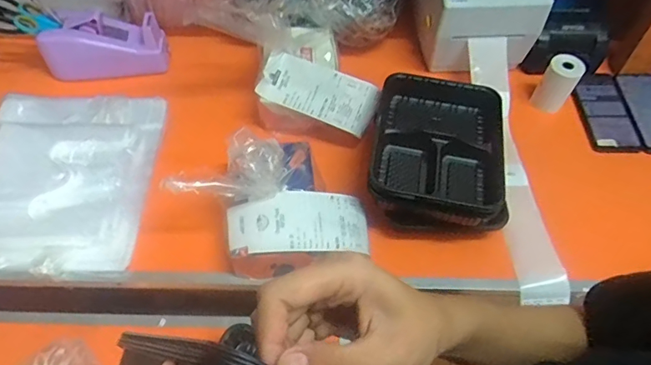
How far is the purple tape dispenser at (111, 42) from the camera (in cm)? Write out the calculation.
Edge pixels: (39, 51), (166, 40)
Actual size ~ 21.6 cm
Size in pixels = sqrt((166 - 39)**2 + (51 - 40)**2) = 127 px
Focal length ~ 480 px
Depth = focal length * actual size / size in pixels = 480 * 21.6 / 127 = 81.6 cm
